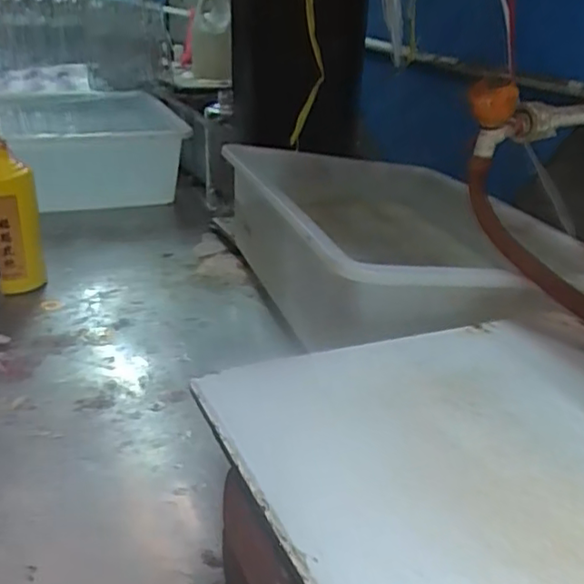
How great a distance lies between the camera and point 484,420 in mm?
463

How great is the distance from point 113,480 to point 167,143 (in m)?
0.641

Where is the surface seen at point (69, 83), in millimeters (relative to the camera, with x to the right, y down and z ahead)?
(-446, -419, 1245)

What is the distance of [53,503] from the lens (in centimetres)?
51.6

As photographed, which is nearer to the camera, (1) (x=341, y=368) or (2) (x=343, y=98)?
(1) (x=341, y=368)

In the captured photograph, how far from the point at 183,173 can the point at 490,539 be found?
110.1 centimetres

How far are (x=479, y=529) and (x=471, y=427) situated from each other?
103 mm

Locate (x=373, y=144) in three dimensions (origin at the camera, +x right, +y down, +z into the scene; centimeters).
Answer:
(16.4, -29.6, 124.7)

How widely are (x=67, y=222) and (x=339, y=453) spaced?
31.00 inches

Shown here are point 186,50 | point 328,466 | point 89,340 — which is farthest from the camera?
point 186,50

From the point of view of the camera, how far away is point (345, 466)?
0.411 metres

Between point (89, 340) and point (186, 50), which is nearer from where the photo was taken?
point (89, 340)

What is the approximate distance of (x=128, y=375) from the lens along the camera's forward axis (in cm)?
68.7

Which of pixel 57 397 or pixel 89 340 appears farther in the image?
pixel 89 340

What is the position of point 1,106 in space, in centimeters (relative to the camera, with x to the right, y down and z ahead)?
(-57.0, -36.4, 121.9)

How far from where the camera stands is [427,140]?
51.45 inches

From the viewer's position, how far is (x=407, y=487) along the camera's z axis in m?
0.398

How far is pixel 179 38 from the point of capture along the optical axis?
1334 millimetres

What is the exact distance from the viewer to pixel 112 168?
1.044m

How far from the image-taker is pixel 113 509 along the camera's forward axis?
51.4 cm

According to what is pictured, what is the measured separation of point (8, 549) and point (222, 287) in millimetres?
494

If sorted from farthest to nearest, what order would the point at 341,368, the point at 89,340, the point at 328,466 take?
the point at 89,340 → the point at 341,368 → the point at 328,466

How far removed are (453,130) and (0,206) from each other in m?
0.926
